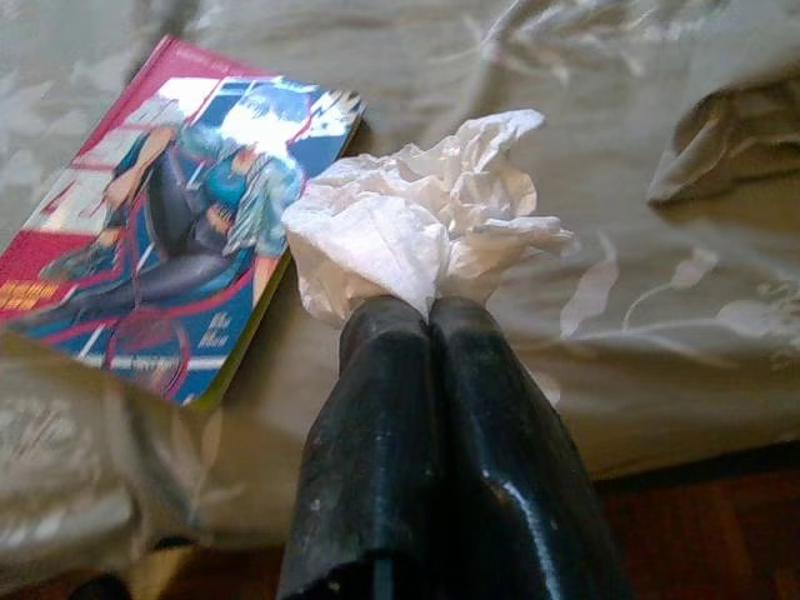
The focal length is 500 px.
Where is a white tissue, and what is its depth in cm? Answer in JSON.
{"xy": [418, 225], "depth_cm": 11.5}
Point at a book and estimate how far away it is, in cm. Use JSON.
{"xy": [145, 265], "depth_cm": 24.2}
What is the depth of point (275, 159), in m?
0.264
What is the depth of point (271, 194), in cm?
25.7
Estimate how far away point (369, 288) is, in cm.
10.4
